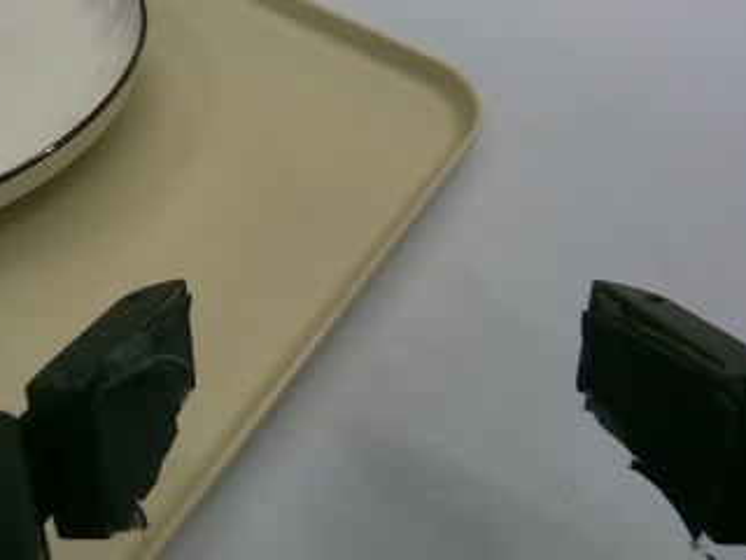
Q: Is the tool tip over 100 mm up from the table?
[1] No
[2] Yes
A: [1] No
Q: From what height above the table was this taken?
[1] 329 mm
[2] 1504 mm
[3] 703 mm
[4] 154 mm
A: [4] 154 mm
